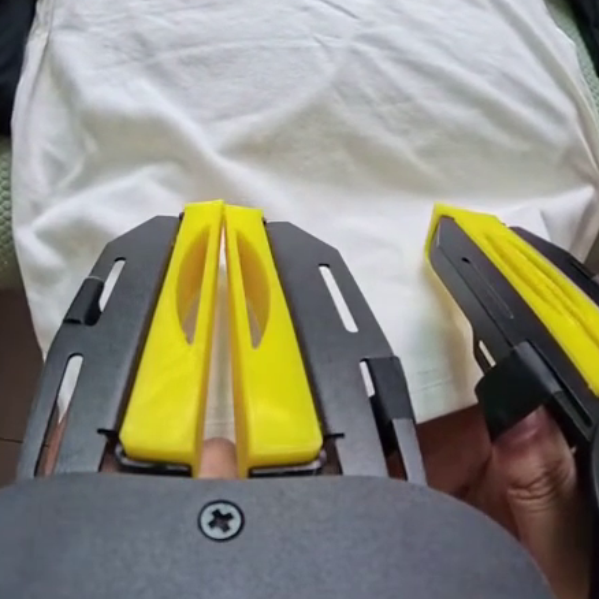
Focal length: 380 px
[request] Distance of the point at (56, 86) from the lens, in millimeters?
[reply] Approximately 208 millimeters.
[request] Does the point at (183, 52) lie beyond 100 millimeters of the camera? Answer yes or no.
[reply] Yes.
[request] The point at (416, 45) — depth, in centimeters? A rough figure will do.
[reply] Approximately 24 centimeters.
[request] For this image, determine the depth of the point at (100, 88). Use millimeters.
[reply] Approximately 211 millimeters.
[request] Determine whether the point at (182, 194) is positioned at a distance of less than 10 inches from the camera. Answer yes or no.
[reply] Yes.
